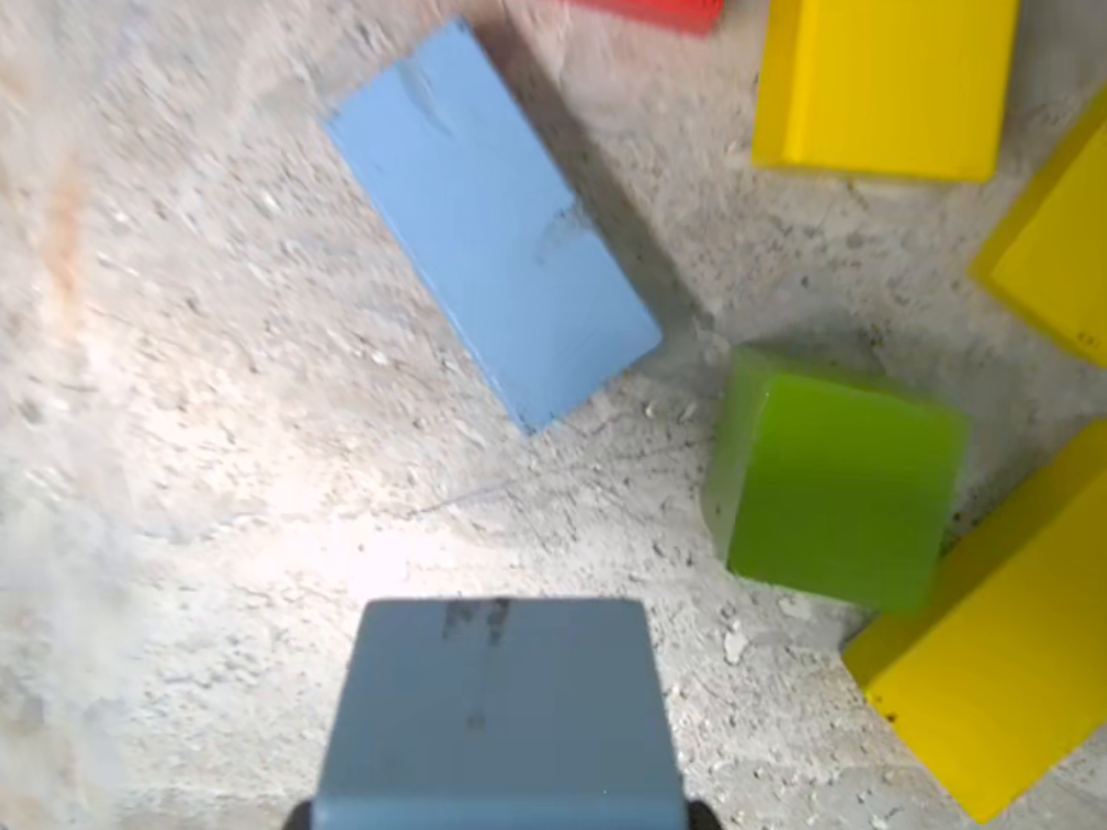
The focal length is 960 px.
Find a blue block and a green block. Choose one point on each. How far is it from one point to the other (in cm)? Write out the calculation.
Blue block: at (439, 145), depth ≈ 15.5 cm
Green block: at (836, 464), depth ≈ 14.1 cm
Offset across the image ≈ 7.5 cm
Depth offset = 15.5 - 14.1 = 1.4 cm
Straight-line distance = sqrt(offset across the image^2 + depth offset^2) = sqrt(7.5^2 + 1.4^2) = 7.6 cm
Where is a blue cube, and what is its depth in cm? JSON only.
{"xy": [496, 812], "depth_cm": 7.8}
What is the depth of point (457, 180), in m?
0.15
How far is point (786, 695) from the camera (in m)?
0.17
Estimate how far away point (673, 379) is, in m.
0.17
